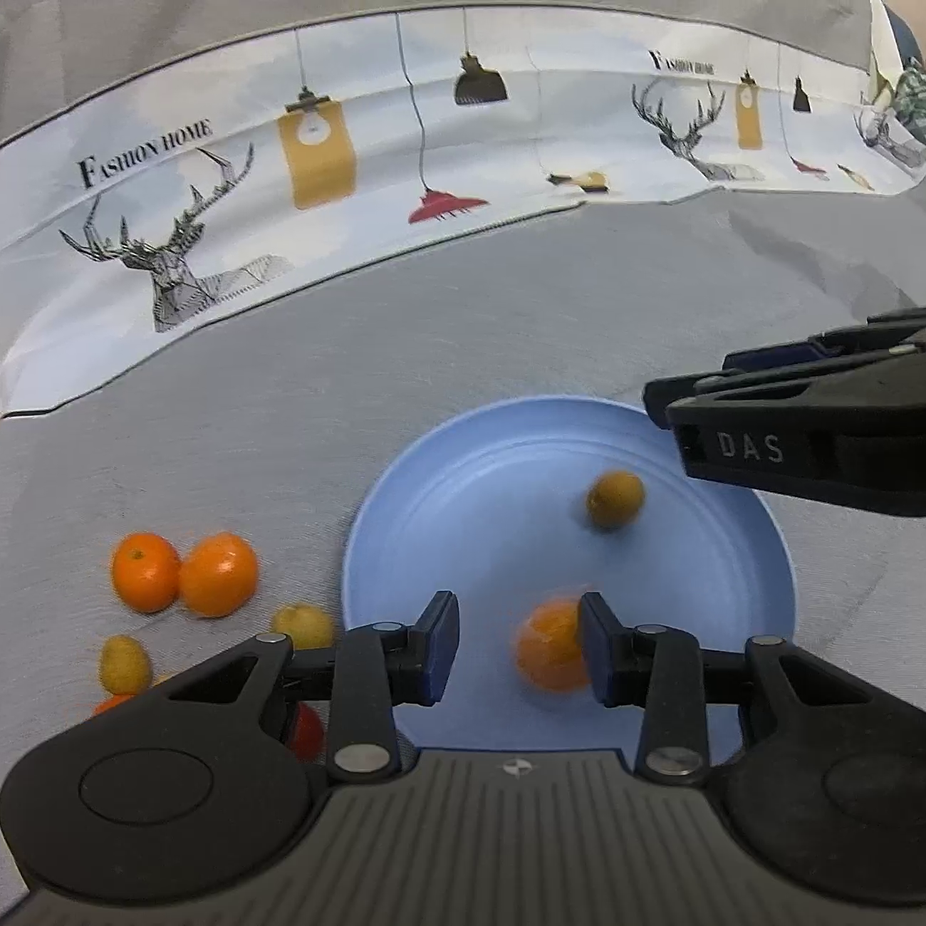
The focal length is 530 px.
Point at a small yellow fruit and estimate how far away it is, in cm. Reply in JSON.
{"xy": [614, 498], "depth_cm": 25.0}
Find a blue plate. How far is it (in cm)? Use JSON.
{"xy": [479, 513], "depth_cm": 25.7}
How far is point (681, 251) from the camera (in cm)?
42.5
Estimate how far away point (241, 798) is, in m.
0.05
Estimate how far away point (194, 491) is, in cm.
25.6
